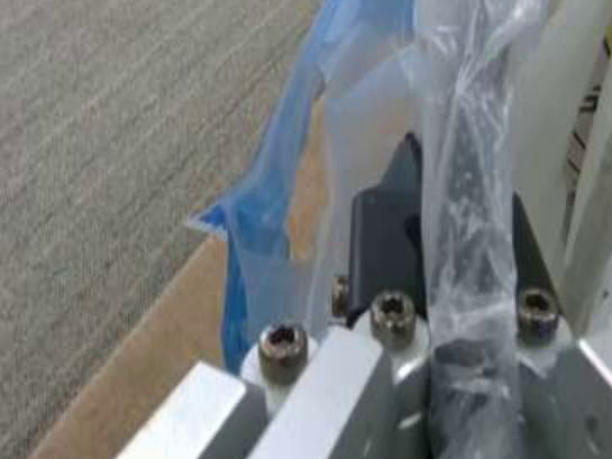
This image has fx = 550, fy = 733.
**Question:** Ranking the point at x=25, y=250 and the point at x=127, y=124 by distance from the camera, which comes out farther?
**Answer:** the point at x=127, y=124

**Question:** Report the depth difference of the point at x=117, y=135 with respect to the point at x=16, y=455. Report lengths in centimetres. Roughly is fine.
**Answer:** around 23 centimetres

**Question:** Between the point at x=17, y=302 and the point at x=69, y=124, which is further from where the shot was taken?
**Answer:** the point at x=69, y=124

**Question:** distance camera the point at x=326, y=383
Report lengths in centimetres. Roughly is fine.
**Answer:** around 8 centimetres

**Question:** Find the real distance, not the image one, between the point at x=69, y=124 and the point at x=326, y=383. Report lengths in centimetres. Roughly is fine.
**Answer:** around 79 centimetres

